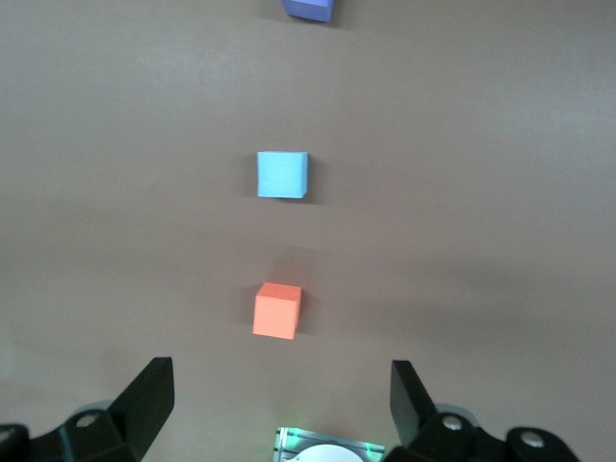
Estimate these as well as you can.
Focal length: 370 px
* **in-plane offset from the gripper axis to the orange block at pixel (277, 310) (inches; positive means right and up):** (-1.4, -4.0)
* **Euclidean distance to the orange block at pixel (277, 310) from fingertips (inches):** 15.7
